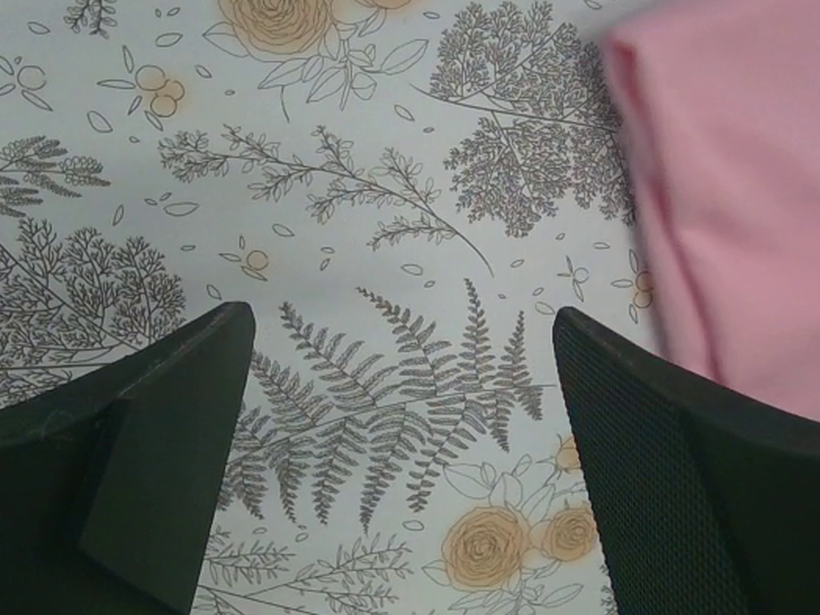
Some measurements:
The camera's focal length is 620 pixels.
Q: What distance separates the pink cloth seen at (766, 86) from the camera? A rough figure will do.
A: 244mm
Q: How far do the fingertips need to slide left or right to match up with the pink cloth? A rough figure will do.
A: 146mm right
